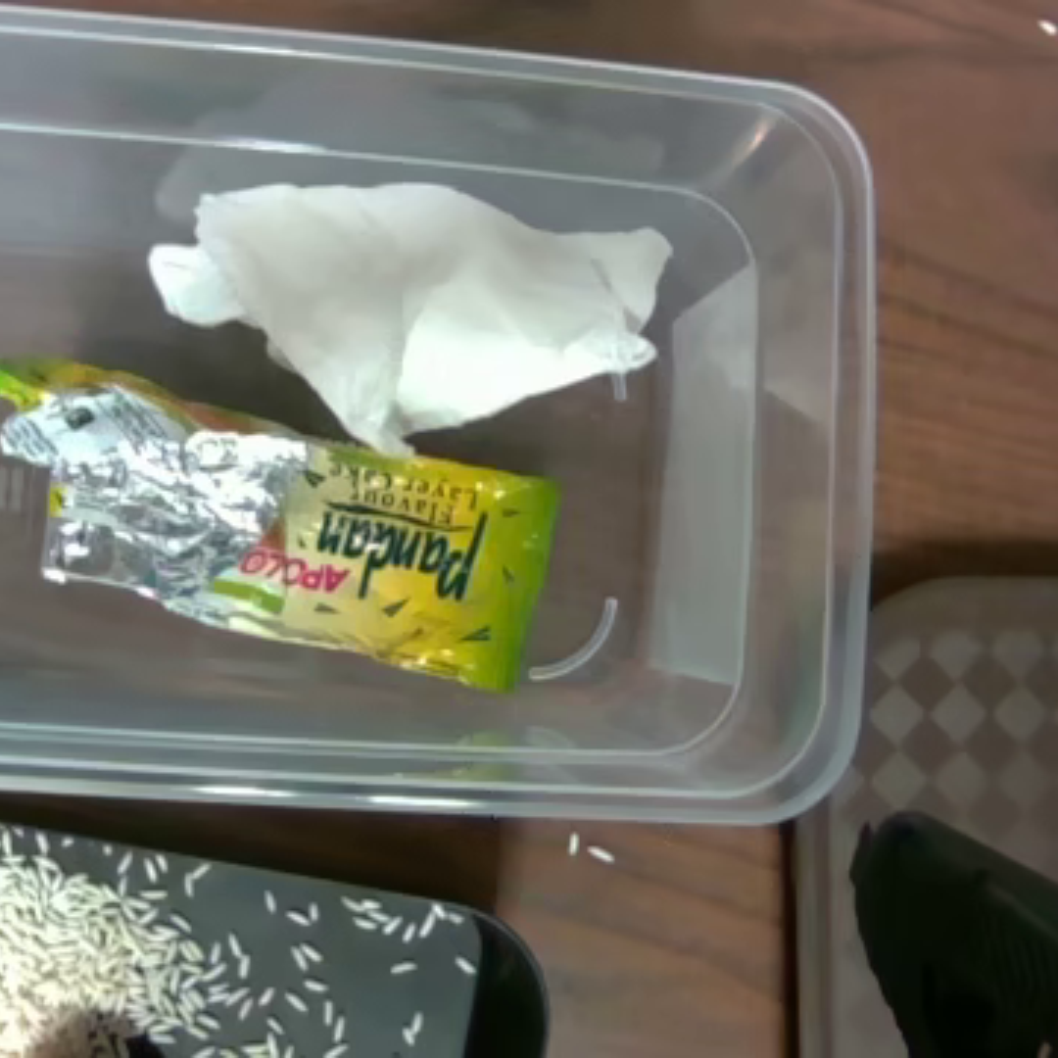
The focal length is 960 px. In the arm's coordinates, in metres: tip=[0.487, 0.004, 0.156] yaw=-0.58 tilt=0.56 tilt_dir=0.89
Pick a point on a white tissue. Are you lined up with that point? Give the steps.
White tissue: pixel (439, 310)
Where the gripper would land: (378, 771)
Error right in the image ≈ 0.013 m
Error up in the image ≈ 0.093 m
Image right, in the arm's axes = (cos(yaw), sin(yaw)) = (cos(-0.58), sin(-0.58)) = (0.836, -0.548)
Image up, in the arm's axes = (-sin(yaw), cos(yaw)) = (0.548, 0.836)
Move = error right × image right + error up × image up = 0.013 × (0.836, -0.548) + 0.093 × (0.548, 0.836) = (0.062, 0.071) m
Target = tip + move = (0.487, 0.004) + (0.062, 0.071) = (0.549, 0.075) m
Distance to move = √(0.062² + 0.071²) = 0.094 m
Lined up (within 0.02 m)? 0.094 ≥ 0.02, so no
